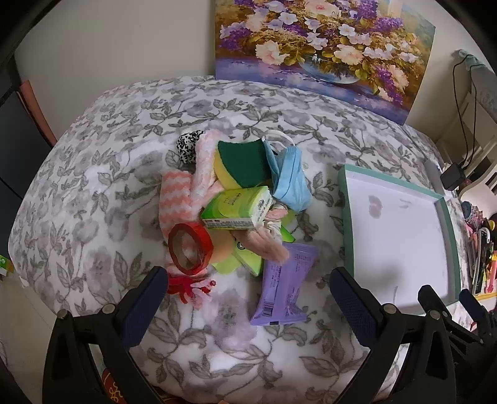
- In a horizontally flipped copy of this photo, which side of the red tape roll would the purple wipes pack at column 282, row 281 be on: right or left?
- left
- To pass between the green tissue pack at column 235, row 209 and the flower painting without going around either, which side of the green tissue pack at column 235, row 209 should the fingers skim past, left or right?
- right
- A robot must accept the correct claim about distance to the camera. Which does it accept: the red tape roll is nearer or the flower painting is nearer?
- the red tape roll is nearer
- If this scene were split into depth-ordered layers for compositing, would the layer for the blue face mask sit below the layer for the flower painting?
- no
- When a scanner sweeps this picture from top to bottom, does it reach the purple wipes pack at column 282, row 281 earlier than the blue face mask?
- no
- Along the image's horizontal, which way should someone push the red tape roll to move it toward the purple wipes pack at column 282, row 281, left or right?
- right
